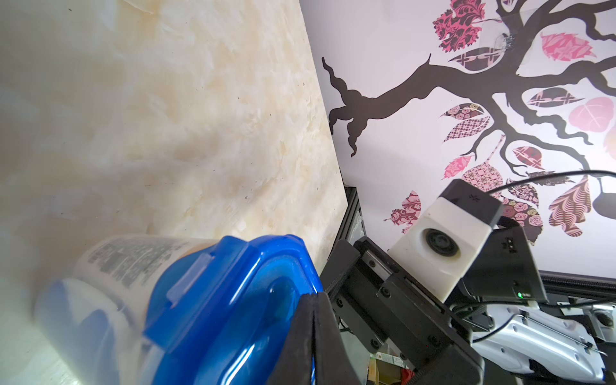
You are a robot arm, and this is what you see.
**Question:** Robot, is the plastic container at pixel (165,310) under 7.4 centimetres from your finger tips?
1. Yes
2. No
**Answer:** 1

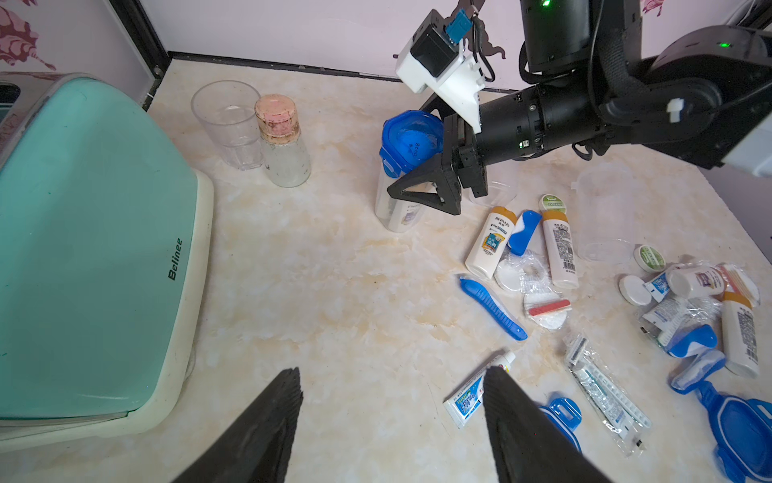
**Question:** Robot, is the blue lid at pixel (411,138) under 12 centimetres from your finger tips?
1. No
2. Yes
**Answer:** 1

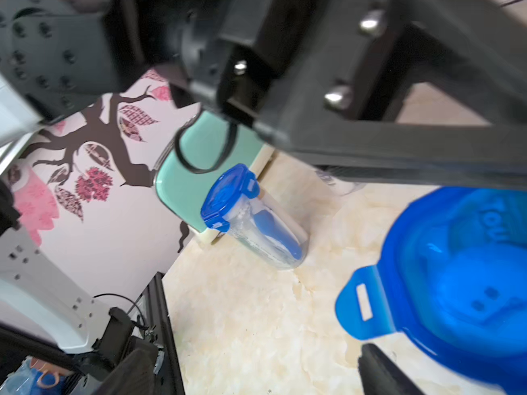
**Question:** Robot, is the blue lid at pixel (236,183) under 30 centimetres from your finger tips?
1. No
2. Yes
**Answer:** 2

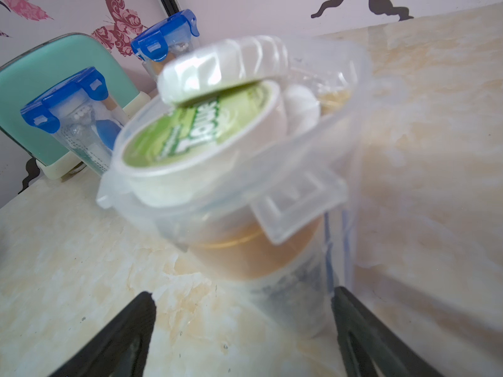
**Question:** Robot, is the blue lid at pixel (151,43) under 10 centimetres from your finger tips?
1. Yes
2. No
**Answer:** 2

